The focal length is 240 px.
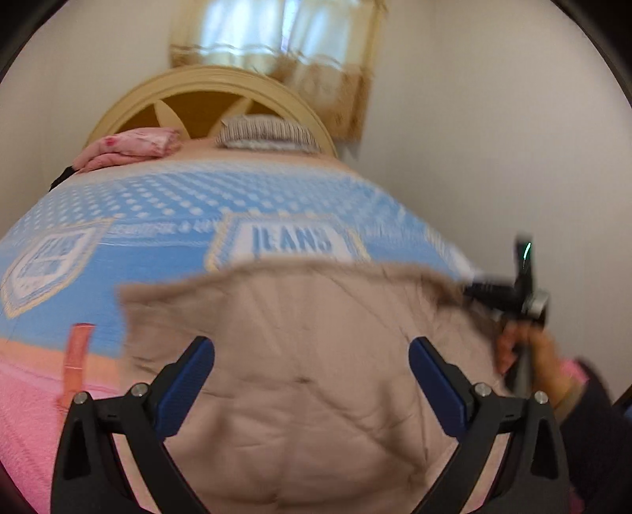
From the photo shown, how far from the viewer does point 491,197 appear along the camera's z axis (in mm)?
1117

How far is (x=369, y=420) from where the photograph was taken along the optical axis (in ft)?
0.657

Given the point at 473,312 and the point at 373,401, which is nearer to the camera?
the point at 373,401

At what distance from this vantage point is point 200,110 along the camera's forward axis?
1206mm

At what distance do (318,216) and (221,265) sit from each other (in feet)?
1.049

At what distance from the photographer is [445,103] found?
1.220 metres

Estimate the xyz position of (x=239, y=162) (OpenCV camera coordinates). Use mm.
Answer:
(-305, -464, 946)

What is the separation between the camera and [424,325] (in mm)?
322

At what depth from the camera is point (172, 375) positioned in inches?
2.90

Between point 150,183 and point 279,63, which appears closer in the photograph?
point 150,183

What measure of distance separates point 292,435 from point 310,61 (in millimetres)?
1917

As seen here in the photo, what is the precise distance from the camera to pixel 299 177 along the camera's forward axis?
2.915 feet

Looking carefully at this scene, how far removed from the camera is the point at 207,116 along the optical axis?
1.247 metres

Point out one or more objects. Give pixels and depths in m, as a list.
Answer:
- folded pink blanket (130, 148): 0.800 m

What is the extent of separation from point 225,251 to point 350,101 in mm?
1626

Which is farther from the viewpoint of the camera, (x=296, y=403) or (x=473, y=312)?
(x=473, y=312)

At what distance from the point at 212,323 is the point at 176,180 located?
0.636 meters

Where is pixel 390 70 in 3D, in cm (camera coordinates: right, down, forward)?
(65.8, -161.0, 137.3)
